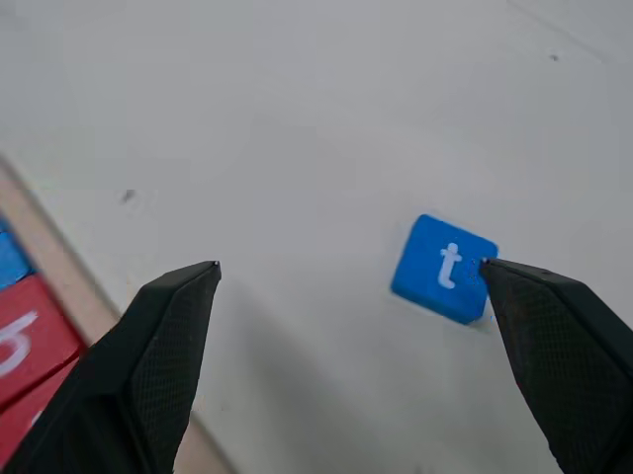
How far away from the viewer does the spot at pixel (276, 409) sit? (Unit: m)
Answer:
About 0.122 m
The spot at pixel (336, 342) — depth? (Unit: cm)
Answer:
About 13.5 cm
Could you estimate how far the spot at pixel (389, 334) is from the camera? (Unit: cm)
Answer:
About 14.0 cm
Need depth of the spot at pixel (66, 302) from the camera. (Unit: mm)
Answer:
About 126 mm
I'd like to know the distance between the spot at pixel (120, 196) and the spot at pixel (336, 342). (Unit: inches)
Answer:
About 3.9 in
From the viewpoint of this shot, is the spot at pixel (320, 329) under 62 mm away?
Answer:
No
